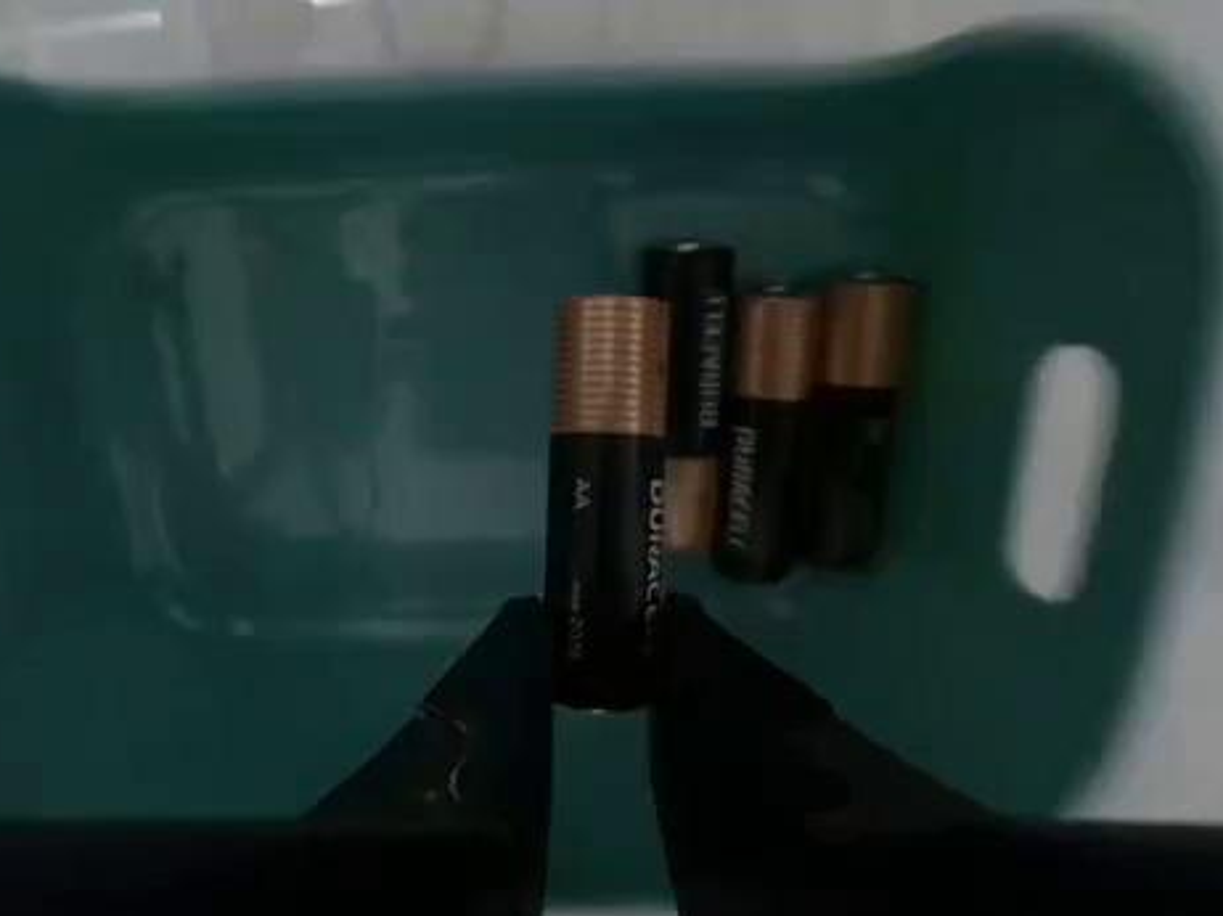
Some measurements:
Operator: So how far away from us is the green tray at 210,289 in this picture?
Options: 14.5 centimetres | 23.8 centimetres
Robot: 14.5 centimetres
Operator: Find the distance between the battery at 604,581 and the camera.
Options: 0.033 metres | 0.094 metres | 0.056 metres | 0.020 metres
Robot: 0.094 metres
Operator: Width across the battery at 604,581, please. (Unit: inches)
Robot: 0.5 inches
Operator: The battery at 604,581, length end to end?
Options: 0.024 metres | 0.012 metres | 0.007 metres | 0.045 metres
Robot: 0.045 metres
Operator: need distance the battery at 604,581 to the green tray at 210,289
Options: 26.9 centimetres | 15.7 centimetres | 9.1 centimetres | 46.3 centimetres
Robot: 9.1 centimetres
